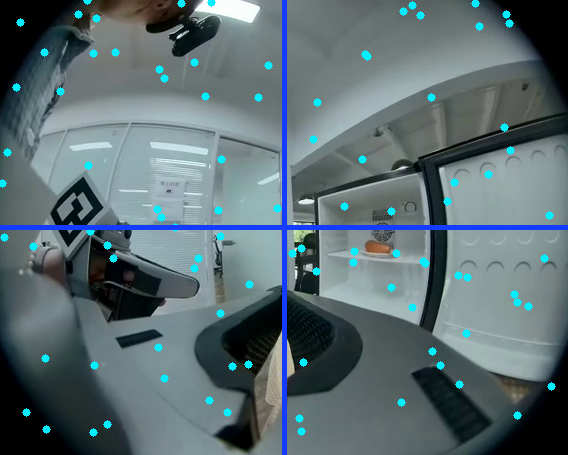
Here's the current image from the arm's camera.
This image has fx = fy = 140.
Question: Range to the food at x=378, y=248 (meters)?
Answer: ~0.41 meters.

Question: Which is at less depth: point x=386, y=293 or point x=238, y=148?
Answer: Point x=386, y=293.

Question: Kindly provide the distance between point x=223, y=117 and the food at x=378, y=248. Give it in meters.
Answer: ~2.18 meters.

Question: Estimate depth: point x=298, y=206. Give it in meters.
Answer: ~4.01 meters.

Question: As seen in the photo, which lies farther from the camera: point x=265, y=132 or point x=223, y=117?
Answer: Point x=265, y=132.

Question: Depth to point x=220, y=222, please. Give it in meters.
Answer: ~1.55 meters.

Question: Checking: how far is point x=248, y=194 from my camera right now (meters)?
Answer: ~1.73 meters.

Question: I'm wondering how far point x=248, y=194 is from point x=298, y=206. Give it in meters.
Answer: ~2.45 meters.

